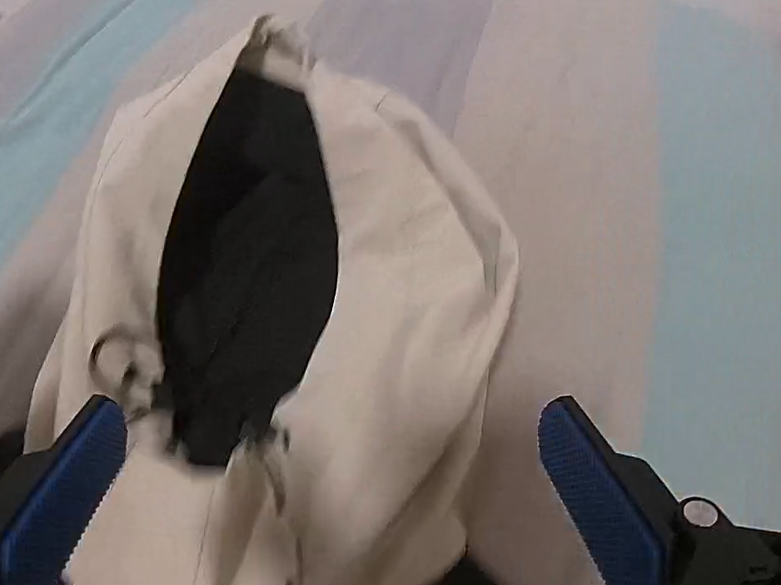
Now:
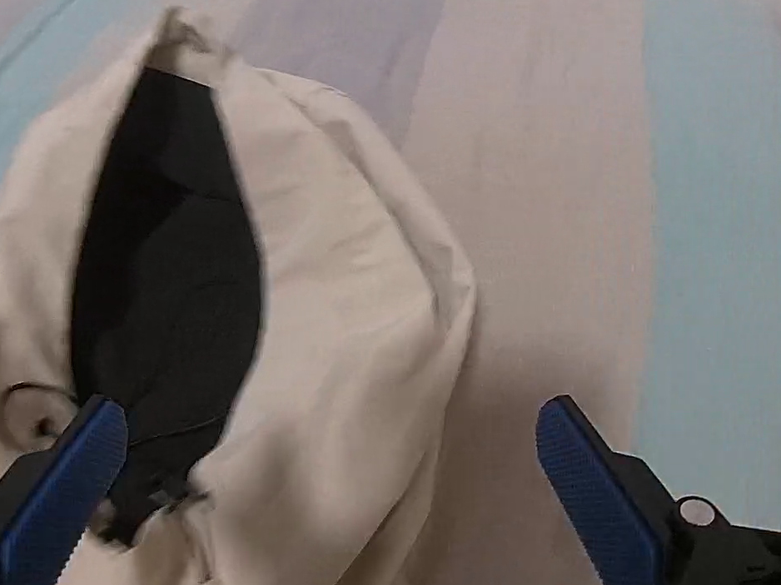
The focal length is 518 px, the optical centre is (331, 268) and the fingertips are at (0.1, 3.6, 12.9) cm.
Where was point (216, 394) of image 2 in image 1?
[293, 346]
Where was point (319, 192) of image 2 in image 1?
[389, 179]
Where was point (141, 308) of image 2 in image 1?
[222, 273]
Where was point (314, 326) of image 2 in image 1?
[381, 289]
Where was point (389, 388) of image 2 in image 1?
[444, 342]
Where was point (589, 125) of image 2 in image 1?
[609, 134]
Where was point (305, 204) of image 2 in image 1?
[376, 188]
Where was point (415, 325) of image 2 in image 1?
[468, 290]
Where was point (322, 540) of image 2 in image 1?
[382, 478]
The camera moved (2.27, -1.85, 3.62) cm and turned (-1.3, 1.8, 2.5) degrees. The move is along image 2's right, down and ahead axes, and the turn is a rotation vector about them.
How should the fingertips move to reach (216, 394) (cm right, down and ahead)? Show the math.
Same point in image 1: (293, 346)
Lens distortion: small
Corrected for the turn = (293, 346) rotated by (1.3, -1.8, -2.5) degrees = (280, 336)
Disparity in x = 280 - 216 = 64 px
Pixels from centre = 280 - 331 = -51 px
Depth = (focal length * move right - pixels from centre * move ahead) / disparity = (518 * 2.27 - (-51) * 3.62) / 64 = (1175.86 - (-184.62)) / 64 = 1360.48 / 64 = 21.3 cm
Right of the camera: about -4.9 cm
Down from the camera: about 5.4 cm
From the fingertips = (right, down, depth) - fingertips = (-4.9, 5.4, 21.3) - (0.1, 3.6, 12.9) = (-5.0, 1.8, 8.4) cm
Between the fingers? no
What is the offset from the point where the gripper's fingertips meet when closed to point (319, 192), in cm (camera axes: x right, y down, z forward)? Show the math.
Same point in image 1: (389, 179)
Lens distortion: small
Corrected for the turn = (389, 179) rotated by (1.3, -1.8, -2.5) degrees = (369, 165)
Disparity in x = 369 - 319 = 50 px
Pixels from centre = 369 - 331 = 38 px
Depth = (focal length * move right - pixels from centre * move ahead) / disparity = (518 * 2.27 - 38 * 3.62) / 50 = (1175.86 - 137.56) / 50 = 1038.3 / 50 = 20.8 cm
Right of the camera = (x - centre x) * depth / focal length = (319 - 331) * 20.8 / 518 = -0.5 cm
Down from the camera = (y - centre y) * depth / focal length = (192 - 268) * 20.8 / 518 = -3.1 cm
From the fingertips = (right, down, depth) - fingertips = (-0.5, -3.1, 20.8) - (0.1, 3.6, 12.9) = (-0.6, -6.7, 7.9) cm
Between the fingers? no
